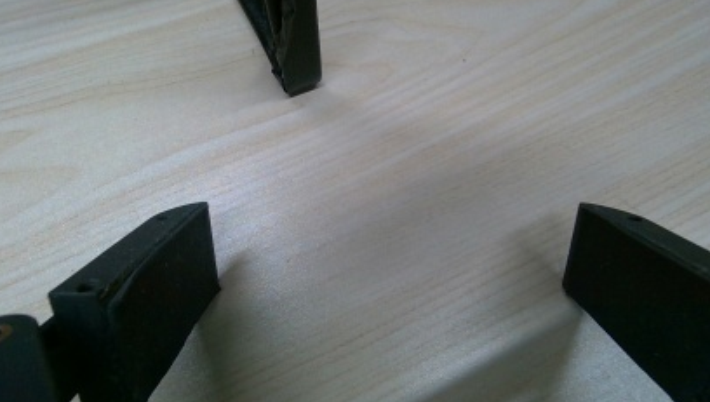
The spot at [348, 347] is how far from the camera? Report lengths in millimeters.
Around 94 mm
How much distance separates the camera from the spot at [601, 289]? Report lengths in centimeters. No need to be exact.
Around 7 cm
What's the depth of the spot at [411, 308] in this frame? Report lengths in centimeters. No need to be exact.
Around 10 cm
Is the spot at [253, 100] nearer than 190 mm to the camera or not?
Yes
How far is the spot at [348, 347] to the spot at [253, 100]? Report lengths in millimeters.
Around 85 mm
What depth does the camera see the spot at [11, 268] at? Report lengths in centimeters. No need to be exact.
Around 10 cm
